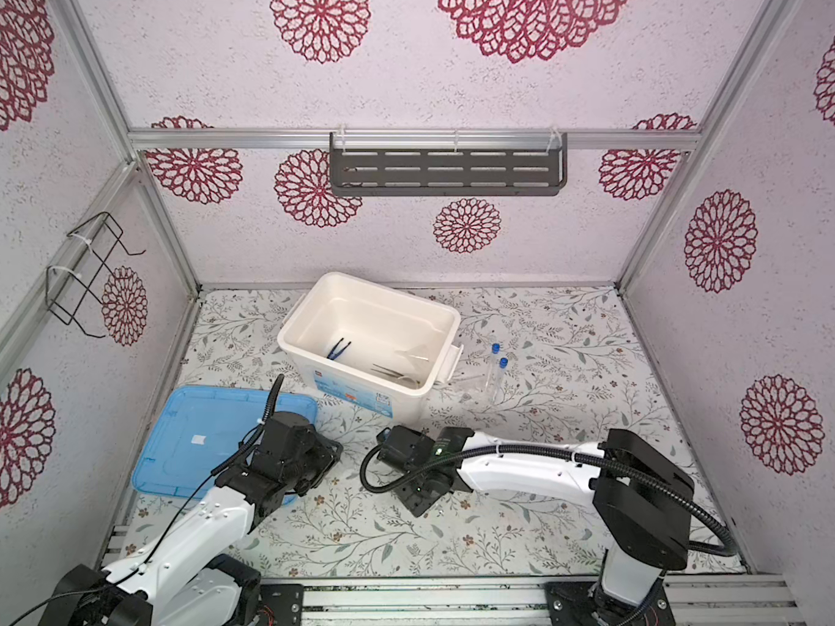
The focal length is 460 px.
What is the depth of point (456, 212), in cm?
112.0
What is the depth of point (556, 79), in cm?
87.8
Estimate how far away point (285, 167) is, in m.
1.021
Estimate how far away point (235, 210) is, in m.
1.096
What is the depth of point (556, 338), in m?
1.135
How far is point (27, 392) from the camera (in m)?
0.711
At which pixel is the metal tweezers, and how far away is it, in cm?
(377, 368), 106.4 cm
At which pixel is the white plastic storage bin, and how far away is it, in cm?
(351, 339), 111.8 cm
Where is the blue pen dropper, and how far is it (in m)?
(330, 355), 1.085 m
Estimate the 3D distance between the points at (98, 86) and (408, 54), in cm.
58.0
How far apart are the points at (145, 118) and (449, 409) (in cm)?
87.8
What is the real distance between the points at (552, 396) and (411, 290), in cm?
45.2
